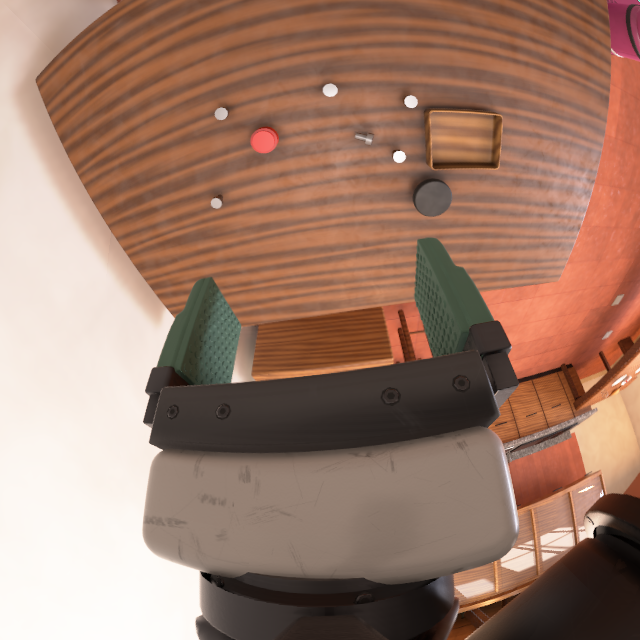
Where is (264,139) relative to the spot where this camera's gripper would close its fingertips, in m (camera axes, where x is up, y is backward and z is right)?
(0.319, -0.295, -0.102)

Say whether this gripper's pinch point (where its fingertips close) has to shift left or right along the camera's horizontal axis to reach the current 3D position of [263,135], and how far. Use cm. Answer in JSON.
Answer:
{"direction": "left", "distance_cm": 10.3}

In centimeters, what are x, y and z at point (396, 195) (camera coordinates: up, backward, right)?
(27.8, -55.3, 17.1)

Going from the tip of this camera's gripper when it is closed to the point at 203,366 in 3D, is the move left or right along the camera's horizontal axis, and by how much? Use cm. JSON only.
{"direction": "left", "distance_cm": 4.7}

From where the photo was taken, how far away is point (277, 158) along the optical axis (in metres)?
0.487

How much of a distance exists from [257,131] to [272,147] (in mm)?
44

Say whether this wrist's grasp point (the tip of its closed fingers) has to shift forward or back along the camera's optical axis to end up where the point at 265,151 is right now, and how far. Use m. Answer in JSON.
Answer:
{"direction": "forward", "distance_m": 0.319}

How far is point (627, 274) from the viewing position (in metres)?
1.605

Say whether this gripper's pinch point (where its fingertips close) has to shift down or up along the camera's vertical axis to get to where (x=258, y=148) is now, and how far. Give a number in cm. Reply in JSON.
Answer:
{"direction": "up", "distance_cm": 30.7}

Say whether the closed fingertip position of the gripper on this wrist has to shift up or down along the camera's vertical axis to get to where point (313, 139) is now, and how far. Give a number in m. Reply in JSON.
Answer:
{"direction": "up", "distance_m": 0.339}

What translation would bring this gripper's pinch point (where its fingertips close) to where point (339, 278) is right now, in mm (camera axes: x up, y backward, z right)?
(97, -612, 54)

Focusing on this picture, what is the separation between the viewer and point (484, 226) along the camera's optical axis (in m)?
0.599

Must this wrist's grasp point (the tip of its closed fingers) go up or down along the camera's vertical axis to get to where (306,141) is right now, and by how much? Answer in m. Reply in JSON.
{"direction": "up", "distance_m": 0.336}

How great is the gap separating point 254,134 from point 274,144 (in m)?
0.044

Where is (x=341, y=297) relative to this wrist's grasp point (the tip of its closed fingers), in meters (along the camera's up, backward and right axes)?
(0.050, -0.668, 0.064)

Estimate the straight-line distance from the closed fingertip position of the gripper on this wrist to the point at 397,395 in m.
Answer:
0.080

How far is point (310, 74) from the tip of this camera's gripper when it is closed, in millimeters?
483

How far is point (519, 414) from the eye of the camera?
2827 millimetres

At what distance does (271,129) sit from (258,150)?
0.048 meters

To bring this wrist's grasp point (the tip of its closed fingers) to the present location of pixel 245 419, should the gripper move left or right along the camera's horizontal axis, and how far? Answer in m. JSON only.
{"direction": "left", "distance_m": 0.018}
